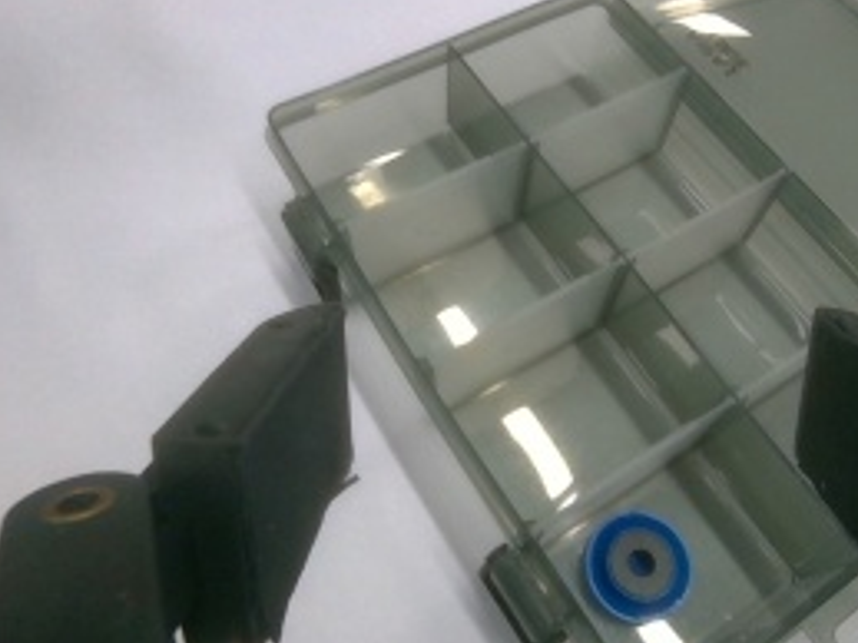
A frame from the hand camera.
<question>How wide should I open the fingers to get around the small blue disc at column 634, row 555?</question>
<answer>2.8 cm</answer>
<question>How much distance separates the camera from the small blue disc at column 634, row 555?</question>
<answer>19.8 cm</answer>
